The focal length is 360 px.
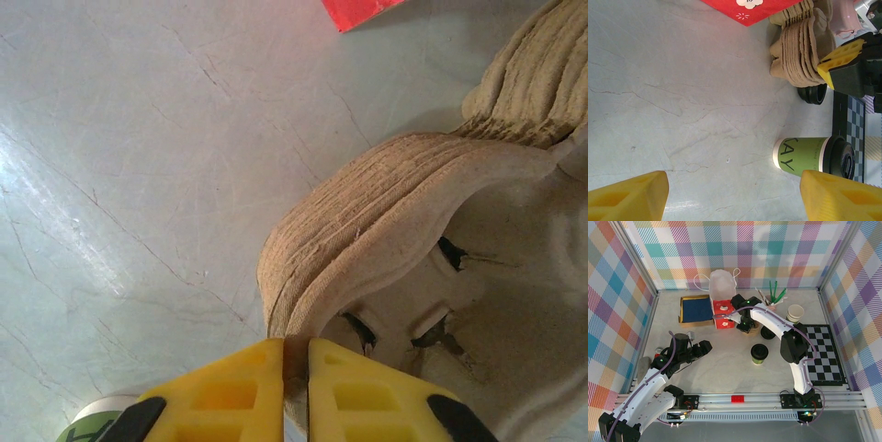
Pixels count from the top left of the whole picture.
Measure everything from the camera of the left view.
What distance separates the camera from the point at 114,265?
0.183 m

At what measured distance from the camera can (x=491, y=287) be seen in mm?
133

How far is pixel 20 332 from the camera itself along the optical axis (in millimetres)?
187

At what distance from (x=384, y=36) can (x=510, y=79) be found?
69 millimetres

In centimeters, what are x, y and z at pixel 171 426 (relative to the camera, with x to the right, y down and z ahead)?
(-1.9, 3.2, 5.6)

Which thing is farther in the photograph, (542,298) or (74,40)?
(74,40)

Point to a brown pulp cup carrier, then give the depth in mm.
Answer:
(395, 240), 89 mm

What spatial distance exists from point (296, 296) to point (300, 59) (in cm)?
11.7

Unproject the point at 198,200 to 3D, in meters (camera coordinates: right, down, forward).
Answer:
(-0.045, -0.011, 0.178)

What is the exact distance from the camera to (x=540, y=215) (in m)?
0.105

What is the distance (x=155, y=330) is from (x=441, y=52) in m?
0.204

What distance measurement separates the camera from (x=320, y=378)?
0.229 feet

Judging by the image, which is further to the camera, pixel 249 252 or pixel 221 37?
pixel 249 252

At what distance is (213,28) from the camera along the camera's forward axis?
0.155 m

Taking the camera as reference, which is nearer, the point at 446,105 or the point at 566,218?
the point at 566,218

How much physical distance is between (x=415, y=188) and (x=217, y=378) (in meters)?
0.063

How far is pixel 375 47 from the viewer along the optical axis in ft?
0.546

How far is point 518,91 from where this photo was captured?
0.370ft
